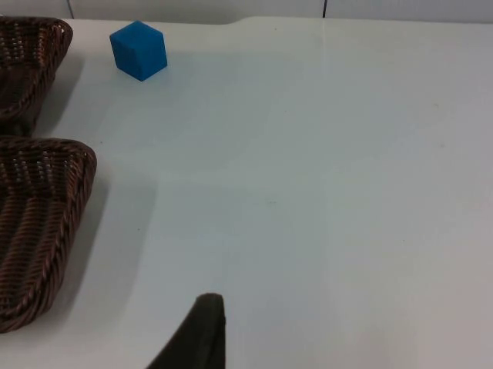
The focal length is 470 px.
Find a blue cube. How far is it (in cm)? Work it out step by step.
Pixel: (139, 51)
Endpoints: (116, 63), (164, 37)
Span in pixels = sqrt((164 - 116)**2 + (63 - 37)**2) = 55 px
Real span ~ 7.5 cm
Depth = focal length * real span / span in pixels = 470 * 7.5 / 55 = 64.1 cm
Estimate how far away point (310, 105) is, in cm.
59.6
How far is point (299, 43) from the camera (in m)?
0.687
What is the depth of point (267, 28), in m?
0.711
